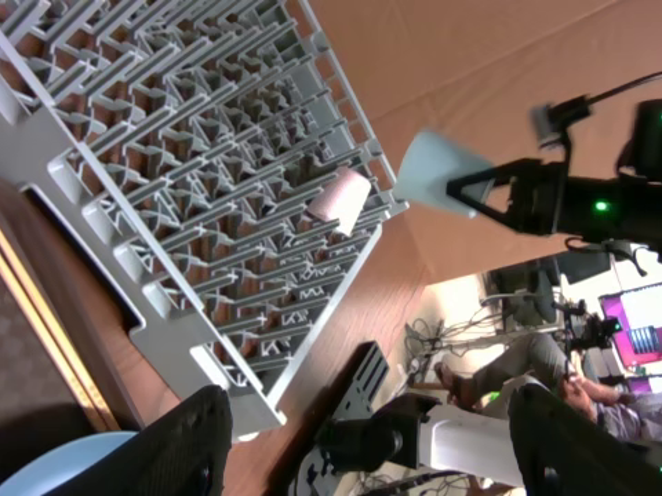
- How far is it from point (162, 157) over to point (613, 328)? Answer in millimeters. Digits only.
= 2825
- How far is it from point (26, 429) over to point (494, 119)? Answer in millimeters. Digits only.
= 830
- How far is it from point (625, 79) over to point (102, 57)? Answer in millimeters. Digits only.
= 784
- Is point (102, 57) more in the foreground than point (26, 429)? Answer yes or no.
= No
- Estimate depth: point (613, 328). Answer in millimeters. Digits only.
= 2532
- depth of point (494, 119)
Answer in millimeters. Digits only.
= 846
